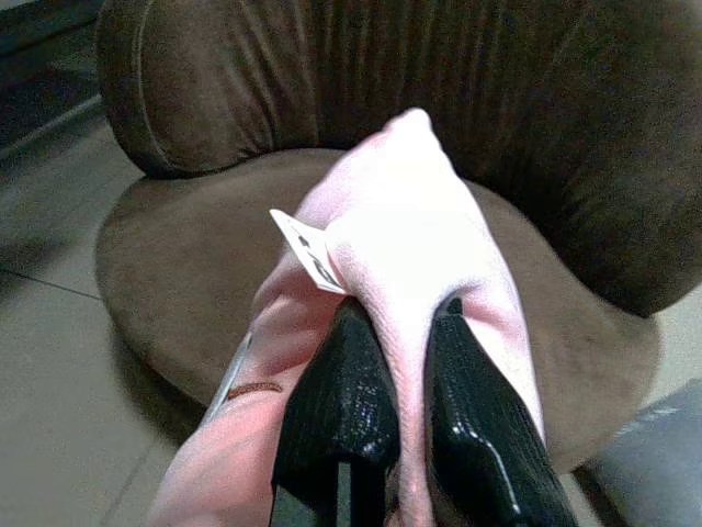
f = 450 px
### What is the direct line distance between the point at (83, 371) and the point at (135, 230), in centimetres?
Approximately 45.2 cm.

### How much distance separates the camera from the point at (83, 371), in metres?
It's about 0.876 m away.

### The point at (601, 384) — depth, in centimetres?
Maybe 51.1 cm.

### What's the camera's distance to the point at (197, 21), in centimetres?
The depth is 60.0 cm.

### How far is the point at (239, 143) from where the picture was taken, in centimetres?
It's about 71.4 cm away.

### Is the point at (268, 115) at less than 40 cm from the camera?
no

